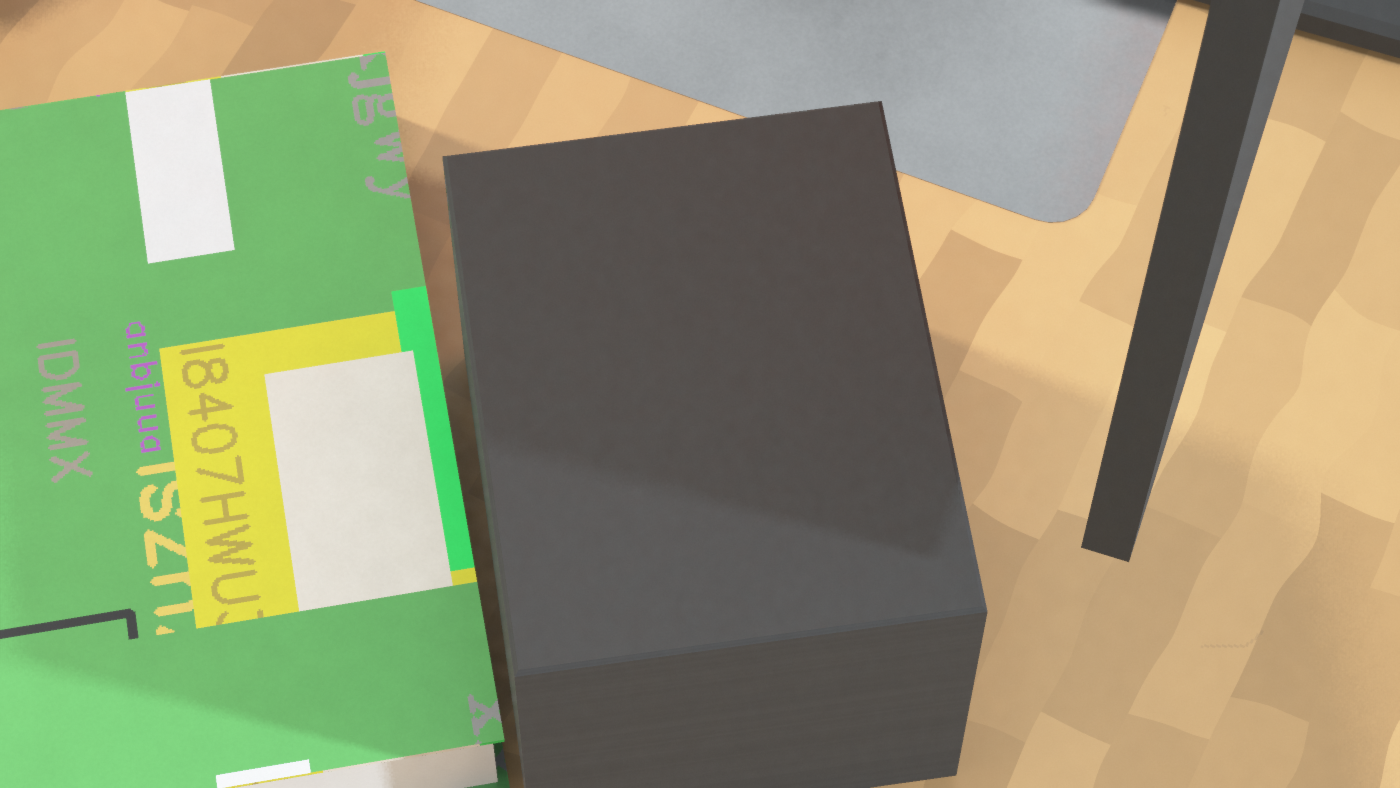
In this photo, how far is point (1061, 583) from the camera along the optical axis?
66.7cm

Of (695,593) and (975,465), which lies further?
(975,465)

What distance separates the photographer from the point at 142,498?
64.7 cm

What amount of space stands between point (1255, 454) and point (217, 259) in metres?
0.201

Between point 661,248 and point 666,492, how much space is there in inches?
1.85

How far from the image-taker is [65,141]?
682 mm

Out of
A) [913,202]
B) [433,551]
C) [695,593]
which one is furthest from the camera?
[913,202]

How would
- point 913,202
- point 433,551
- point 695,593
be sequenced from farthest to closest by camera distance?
point 913,202, point 433,551, point 695,593

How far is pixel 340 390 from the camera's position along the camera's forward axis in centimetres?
65.8

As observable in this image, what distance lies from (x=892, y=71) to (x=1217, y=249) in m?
0.216

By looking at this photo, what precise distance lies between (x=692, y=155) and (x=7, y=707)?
0.510ft

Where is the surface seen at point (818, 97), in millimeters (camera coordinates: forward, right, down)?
(716, 24, -60)

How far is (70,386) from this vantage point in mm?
658

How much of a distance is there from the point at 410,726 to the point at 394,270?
9.3cm

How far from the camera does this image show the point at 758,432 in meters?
0.598

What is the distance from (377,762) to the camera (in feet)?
2.049

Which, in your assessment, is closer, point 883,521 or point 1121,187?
point 883,521

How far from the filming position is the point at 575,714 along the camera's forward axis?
0.595 m

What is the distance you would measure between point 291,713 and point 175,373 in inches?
2.85

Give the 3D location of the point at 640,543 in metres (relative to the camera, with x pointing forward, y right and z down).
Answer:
(0.588, -0.010, 0.025)

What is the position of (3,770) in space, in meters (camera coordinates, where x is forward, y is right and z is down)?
(0.623, -0.122, 0.066)

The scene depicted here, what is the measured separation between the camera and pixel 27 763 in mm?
623

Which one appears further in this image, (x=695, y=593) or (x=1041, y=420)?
(x=1041, y=420)
